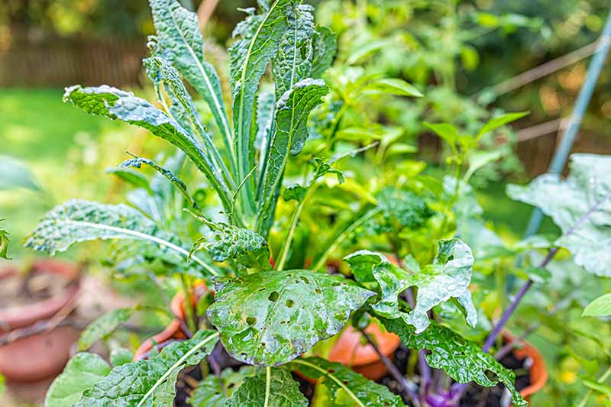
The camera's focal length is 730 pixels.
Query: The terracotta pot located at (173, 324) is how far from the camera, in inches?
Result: Roughly 43.7 in
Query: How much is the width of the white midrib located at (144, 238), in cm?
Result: Roughly 0.8 cm
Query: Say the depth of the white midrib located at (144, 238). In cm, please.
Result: Roughly 94.7 cm
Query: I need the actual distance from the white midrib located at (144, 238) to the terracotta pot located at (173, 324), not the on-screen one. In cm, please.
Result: Roughly 21.6 cm
